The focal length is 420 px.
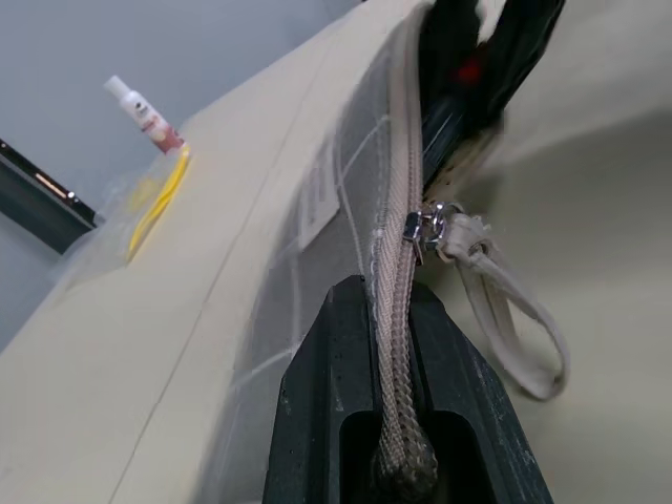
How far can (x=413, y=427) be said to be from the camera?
2.48 inches

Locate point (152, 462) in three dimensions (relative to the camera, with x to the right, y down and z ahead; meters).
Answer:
(-0.095, 0.109, 0.216)

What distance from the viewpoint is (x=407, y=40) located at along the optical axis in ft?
0.387

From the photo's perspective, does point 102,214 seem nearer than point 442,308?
No

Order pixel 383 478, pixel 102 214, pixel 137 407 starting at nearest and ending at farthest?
pixel 383 478
pixel 137 407
pixel 102 214

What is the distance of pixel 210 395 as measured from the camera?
22.4 cm

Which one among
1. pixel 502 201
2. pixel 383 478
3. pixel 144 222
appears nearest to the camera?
pixel 383 478

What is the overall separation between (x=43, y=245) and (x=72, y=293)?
55.4 centimetres

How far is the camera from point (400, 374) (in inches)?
2.63

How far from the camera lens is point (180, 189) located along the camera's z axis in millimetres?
538

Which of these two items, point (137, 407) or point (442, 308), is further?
point (137, 407)

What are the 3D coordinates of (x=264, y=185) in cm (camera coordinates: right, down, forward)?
(-6.5, -6.2, 37.9)

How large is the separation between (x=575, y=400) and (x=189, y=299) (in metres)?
0.266

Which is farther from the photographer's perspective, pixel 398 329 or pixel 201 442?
pixel 201 442

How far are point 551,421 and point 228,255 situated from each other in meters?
0.258

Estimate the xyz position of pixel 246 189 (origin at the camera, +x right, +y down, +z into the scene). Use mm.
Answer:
(-85, -60, 396)

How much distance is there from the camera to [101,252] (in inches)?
20.95

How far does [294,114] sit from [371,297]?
1.387ft

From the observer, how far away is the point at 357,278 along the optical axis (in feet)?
0.278

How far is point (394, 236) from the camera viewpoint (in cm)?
8.4

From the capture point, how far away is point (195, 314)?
29.3cm

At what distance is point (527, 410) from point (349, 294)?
7.6 cm

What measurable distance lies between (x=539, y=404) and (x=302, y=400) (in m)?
0.087
